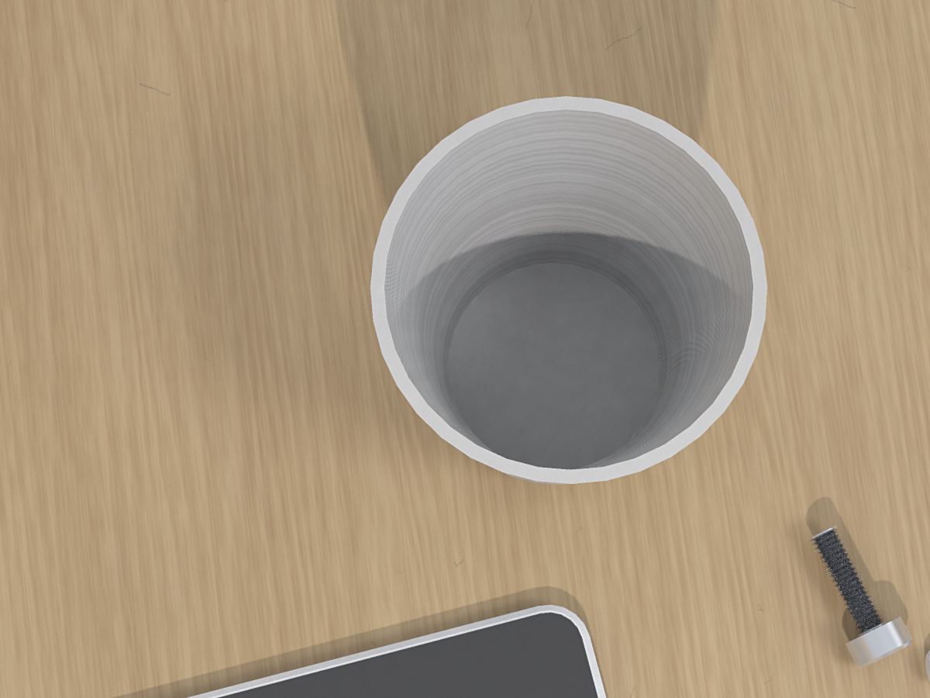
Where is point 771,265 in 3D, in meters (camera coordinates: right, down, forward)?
(0.079, -0.022, 0.589)

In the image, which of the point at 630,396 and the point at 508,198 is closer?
the point at 508,198

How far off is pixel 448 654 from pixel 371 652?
19 millimetres

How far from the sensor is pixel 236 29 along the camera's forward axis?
0.60 metres

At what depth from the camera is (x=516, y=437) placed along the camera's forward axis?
57.6 centimetres

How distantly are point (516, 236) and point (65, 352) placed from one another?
0.12 metres

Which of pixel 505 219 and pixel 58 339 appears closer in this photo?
pixel 505 219

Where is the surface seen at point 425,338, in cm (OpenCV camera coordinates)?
(-1.0, -0.2, 54.4)

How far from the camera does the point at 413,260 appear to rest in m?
0.52

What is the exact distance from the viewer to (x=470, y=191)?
1.716 feet

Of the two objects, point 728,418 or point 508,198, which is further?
point 728,418

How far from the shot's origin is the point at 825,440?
580 millimetres

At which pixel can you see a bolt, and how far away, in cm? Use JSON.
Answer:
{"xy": [873, 630], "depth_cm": 55.5}

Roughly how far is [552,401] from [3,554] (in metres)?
0.14

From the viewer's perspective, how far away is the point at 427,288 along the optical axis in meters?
0.54

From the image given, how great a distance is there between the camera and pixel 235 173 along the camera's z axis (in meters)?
0.59

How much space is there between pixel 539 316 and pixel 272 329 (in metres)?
0.07

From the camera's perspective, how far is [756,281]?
0.49m
